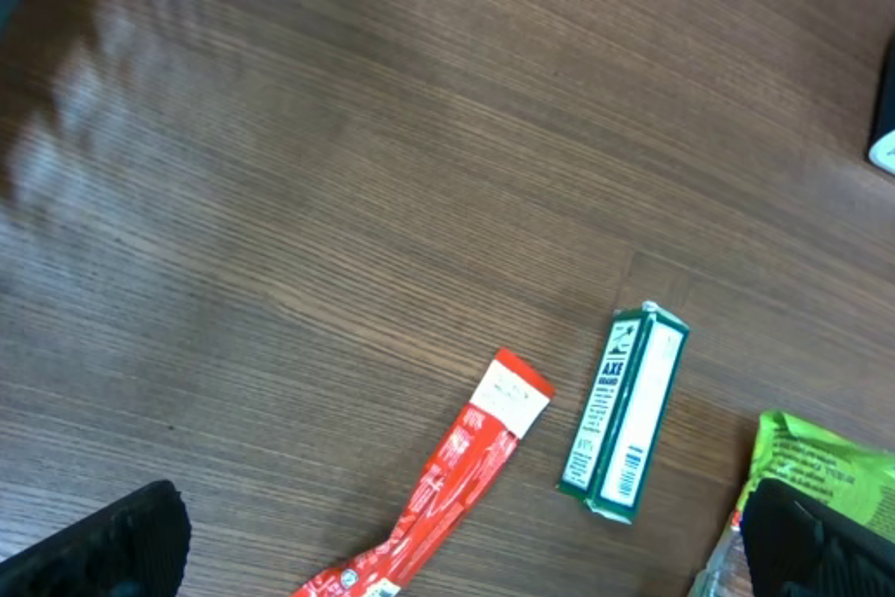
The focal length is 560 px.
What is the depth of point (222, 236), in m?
0.249
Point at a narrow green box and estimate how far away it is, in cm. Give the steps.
Location: (603, 476)
Edges: (593, 511), (659, 309)
Size in pixels = √((659 - 593)² + (511 - 309)²) = 213 px
Actual size ≈ 9.8 cm
Distance from the camera = focal length · actual size / size in pixels = 560 · 9.8 / 213 = 25.8 cm
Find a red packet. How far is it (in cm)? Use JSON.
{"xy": [350, 590], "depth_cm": 23.8}
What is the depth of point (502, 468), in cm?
27.1
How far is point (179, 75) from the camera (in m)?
0.252
